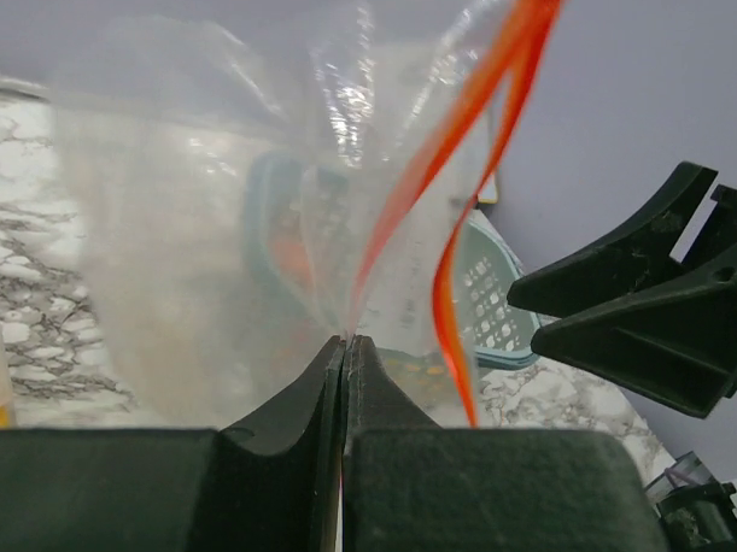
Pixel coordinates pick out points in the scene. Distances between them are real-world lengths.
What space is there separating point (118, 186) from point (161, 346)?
22.1cm

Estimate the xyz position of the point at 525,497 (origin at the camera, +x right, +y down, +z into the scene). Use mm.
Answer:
(10, 14, 30)

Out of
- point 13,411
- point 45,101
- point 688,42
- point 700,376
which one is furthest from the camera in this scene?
point 688,42

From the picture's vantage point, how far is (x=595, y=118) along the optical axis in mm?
855

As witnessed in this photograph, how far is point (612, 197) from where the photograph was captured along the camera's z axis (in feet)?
2.734

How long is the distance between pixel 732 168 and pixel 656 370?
2.208 feet

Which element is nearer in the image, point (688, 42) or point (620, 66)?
point (688, 42)

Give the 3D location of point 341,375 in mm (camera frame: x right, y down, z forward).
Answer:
(-6, 23, 109)

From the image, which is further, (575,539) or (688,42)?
(688,42)

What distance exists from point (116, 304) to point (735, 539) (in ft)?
2.043

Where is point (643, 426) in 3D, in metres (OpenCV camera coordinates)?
(0.446, 0.243, 0.751)

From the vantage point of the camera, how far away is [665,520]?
0.481m

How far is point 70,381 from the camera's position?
0.384 metres

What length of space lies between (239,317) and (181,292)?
0.219 feet

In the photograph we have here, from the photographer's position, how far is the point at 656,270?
9.98 inches

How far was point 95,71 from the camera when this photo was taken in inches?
24.59

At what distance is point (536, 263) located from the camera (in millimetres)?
952

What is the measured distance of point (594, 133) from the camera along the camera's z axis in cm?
85.8

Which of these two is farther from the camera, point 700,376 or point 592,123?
point 592,123

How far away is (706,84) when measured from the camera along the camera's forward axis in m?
0.721

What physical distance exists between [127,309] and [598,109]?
0.828 metres

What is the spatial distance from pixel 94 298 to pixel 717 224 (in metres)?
0.485

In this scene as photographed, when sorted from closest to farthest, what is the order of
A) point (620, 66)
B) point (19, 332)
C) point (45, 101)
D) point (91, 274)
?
1. point (19, 332)
2. point (91, 274)
3. point (45, 101)
4. point (620, 66)
